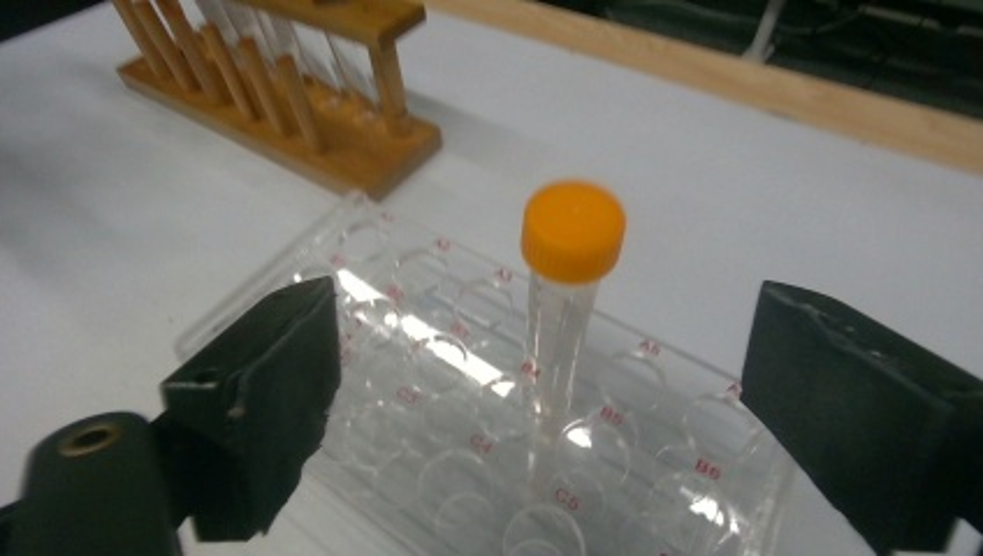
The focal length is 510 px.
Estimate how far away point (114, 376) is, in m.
0.22
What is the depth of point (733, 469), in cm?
11.9
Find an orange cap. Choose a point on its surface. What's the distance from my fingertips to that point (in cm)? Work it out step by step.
Where the fingertips would meet: pixel (530, 306), depth ≈ 11.2 cm
Orange cap: pixel (576, 214), depth ≈ 10.2 cm
Ahead = object depth - fingertip depth = 10.2 - 11.2 = -1.0 cm
Right of the fingertips ≈ 0.8 cm
Down from the fingertips ≈ -1.9 cm
Distance = √(ahead² + right² + down²) = √((-1.0)² + 0.8² + (-1.9)²) = 2.3 cm
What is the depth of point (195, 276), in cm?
25.2
